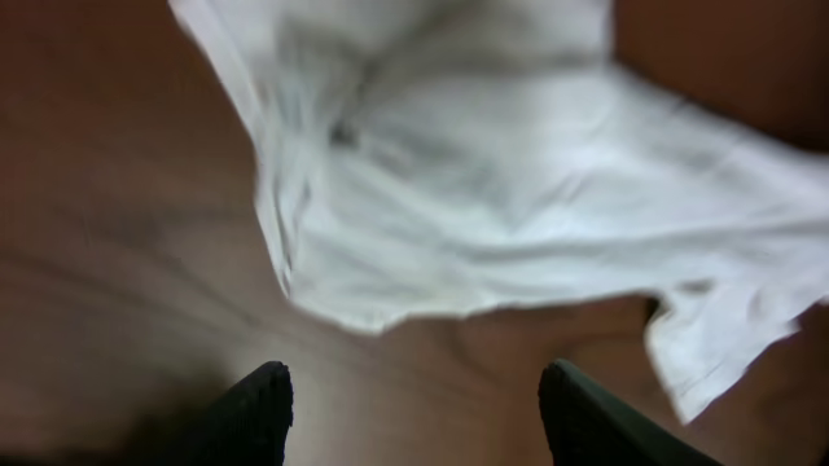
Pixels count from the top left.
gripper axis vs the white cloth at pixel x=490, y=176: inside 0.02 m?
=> nope
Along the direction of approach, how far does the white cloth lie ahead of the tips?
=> 0.202 m
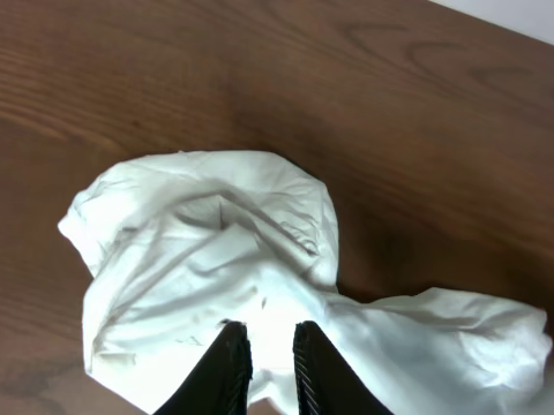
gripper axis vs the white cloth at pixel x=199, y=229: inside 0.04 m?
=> nope
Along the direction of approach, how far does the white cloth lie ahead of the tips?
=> 0.171 m
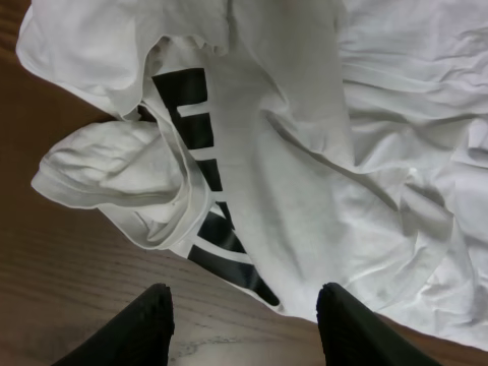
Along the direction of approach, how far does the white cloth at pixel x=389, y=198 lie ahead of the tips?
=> 0.167 m
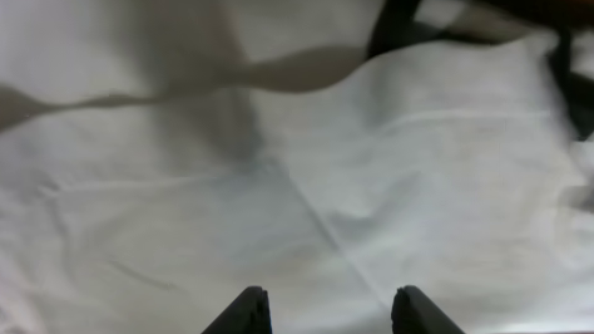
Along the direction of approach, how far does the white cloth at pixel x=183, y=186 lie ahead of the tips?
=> 0.053 m
